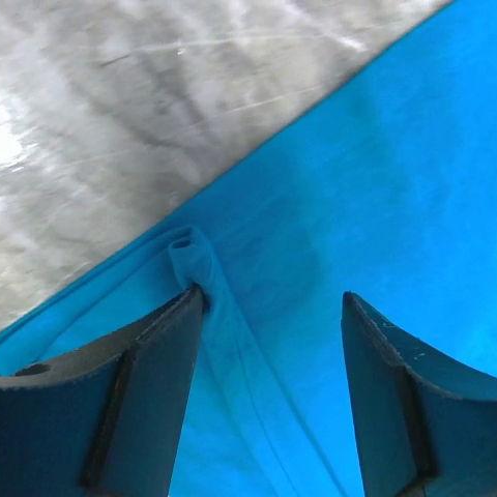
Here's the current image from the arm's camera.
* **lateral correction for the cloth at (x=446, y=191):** right
